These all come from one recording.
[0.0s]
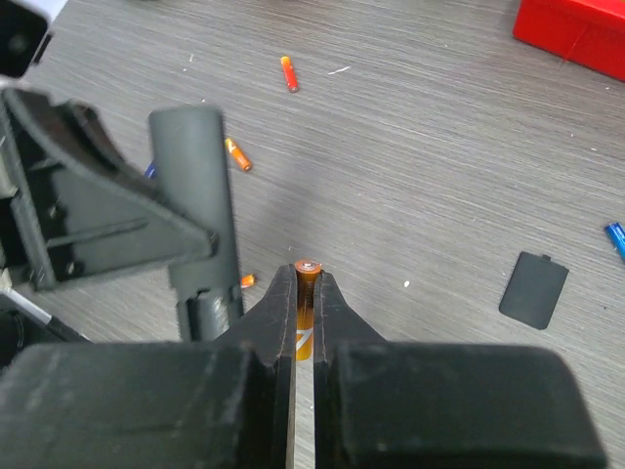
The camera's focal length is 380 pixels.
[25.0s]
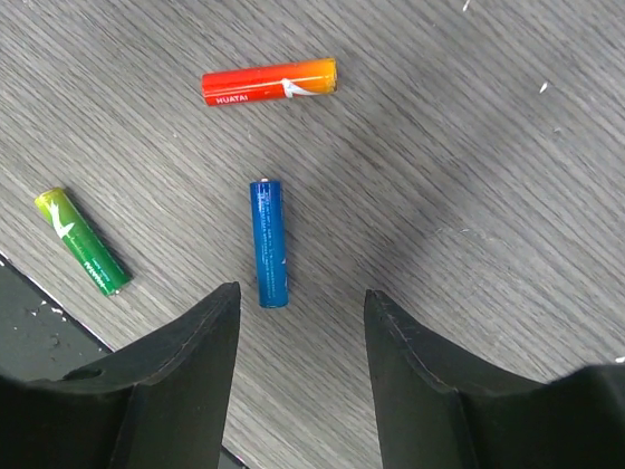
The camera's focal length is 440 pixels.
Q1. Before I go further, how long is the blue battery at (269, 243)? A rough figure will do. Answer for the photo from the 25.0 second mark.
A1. My estimate is 4cm.

